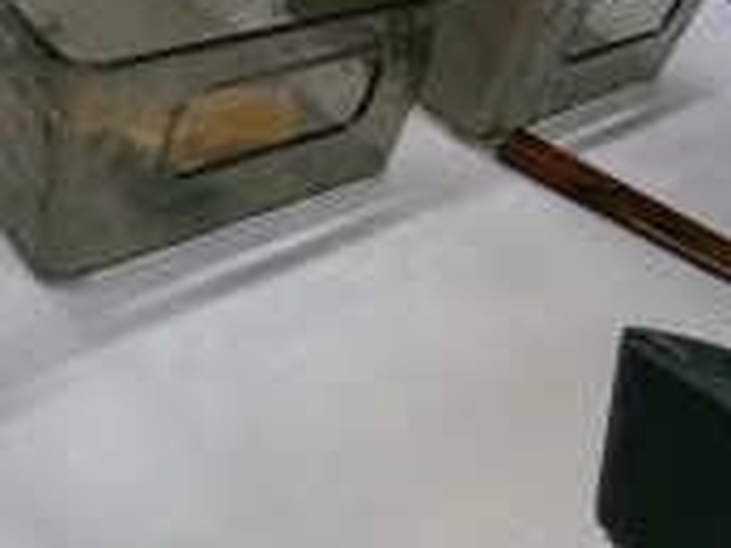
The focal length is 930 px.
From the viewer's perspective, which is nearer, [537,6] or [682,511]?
[682,511]

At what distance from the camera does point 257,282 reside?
0.295 metres

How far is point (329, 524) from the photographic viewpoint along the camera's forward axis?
0.237 metres

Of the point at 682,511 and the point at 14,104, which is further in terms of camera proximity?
the point at 14,104

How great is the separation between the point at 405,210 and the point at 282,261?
0.062 metres

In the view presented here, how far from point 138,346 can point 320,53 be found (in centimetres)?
10.1

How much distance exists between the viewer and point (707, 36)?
54.7 cm

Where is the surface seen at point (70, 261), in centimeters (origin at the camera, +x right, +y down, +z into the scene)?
(-8.7, -0.4, 26.2)

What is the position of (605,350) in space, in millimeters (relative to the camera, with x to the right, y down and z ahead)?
(77, 26, 323)

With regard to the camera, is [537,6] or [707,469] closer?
[707,469]

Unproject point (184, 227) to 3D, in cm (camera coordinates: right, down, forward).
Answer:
(-5.8, -1.5, 28.9)

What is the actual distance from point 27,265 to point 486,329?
0.486ft

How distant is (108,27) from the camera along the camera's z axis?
1.236ft

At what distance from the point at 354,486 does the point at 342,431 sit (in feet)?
0.060

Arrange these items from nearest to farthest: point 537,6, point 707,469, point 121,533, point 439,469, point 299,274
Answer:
point 707,469 → point 121,533 → point 439,469 → point 299,274 → point 537,6

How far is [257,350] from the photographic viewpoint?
0.896 feet

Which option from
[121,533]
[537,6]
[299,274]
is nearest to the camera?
[121,533]

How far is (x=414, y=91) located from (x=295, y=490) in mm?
154

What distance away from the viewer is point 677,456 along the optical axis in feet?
0.305

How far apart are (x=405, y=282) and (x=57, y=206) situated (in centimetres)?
12.3

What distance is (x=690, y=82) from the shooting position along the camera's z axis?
1.625ft

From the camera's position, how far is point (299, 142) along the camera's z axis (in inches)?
11.94

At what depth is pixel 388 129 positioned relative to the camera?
0.338 meters
